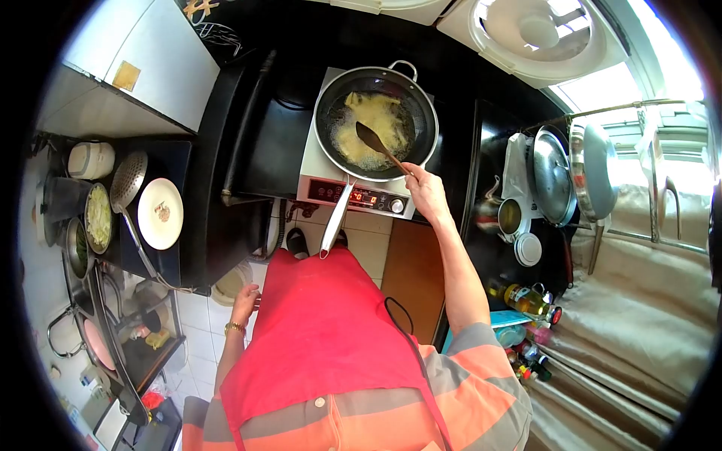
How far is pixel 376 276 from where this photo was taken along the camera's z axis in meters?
1.589

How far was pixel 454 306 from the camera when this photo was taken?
16.82 inches

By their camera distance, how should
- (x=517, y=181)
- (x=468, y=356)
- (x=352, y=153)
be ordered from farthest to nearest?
(x=517, y=181) → (x=352, y=153) → (x=468, y=356)

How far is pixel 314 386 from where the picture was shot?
0.189 meters

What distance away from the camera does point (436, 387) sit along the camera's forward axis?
0.213 m

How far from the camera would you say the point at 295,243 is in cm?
134.2

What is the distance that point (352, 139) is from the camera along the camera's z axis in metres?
0.593

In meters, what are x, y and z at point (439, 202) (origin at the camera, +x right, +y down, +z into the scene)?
(0.132, -0.061, 0.446)

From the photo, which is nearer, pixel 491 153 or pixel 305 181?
pixel 305 181

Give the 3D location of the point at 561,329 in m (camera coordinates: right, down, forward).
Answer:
(0.709, 0.363, 0.597)

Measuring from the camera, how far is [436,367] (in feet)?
0.824

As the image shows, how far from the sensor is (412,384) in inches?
8.13

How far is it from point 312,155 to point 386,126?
0.227m

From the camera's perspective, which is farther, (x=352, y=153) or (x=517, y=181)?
(x=517, y=181)

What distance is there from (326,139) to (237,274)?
95.7 cm

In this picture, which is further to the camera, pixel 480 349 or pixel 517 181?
pixel 517 181

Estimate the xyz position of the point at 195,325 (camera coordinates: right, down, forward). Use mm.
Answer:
(-1352, 698, 1264)

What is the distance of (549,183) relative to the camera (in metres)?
0.610

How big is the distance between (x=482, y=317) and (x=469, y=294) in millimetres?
58

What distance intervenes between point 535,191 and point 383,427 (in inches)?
30.40

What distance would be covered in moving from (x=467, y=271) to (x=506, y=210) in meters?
0.391

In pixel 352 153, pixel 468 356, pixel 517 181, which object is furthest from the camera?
pixel 517 181

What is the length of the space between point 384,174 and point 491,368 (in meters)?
0.540
